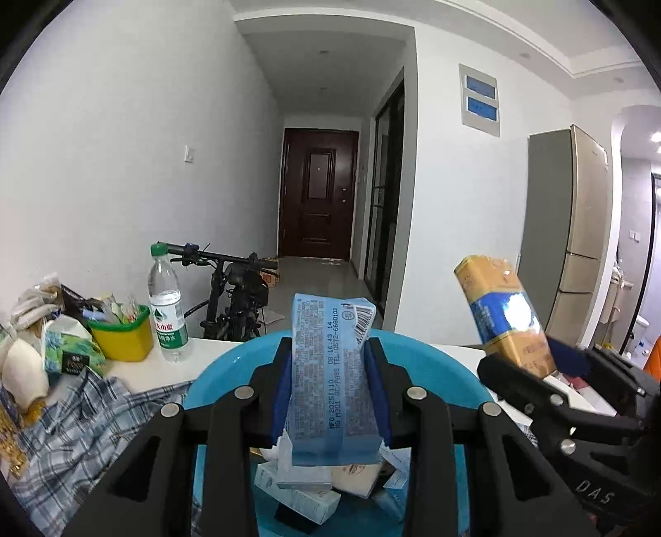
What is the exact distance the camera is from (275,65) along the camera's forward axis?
6.151ft

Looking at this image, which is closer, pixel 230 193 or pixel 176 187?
pixel 176 187

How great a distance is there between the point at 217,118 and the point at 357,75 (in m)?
1.74

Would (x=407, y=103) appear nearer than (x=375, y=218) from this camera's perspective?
Yes

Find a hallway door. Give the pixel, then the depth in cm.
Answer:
(318,194), 377.7 cm

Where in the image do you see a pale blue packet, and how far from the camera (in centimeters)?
(333, 372), 10.8 centimeters

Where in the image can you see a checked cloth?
(79, 417)

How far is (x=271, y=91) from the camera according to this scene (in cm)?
250.1

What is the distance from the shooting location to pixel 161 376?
0.37 m

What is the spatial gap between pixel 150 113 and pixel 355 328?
1.22 metres

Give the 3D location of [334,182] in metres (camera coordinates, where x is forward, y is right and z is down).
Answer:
(3.732, 0.057, -1.478)

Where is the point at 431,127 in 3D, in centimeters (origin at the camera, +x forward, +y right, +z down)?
(128.5, 63.1, -94.3)

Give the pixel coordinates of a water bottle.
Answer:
(167, 306)

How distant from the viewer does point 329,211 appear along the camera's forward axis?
3875 mm

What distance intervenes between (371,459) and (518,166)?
81.98 inches

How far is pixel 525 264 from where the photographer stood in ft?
5.06

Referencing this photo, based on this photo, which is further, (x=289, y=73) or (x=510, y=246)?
(x=289, y=73)

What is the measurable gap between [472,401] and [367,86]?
3.24m

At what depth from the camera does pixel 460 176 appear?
1.39m

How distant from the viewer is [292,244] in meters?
4.01

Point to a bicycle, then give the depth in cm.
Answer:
[236, 289], 134.4 cm

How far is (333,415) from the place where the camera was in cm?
9.7
